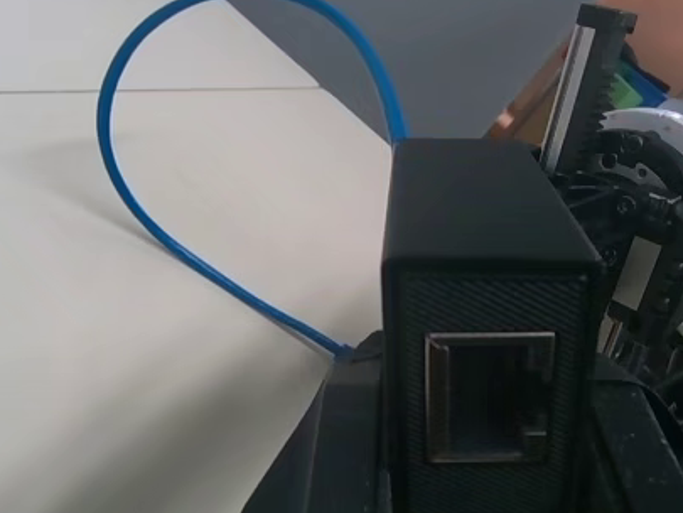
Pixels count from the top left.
Taking depth into account, pixel [252, 328] and pixel [398, 387] are 23 cm apart.
Taking depth into account, pixel [113, 373] and pixel [434, 260] are 19 cm apart.
Taking depth into account, pixel [328, 343] and pixel [584, 189] are 17 cm apart.
In this image, the depth of pixel [434, 260] is roughly 6 cm.
Seen from the camera, pixel [252, 328] lies at a depth of 30 cm.
In the depth comparison of pixel [398, 387] and pixel [584, 189], the closer one is pixel [398, 387].
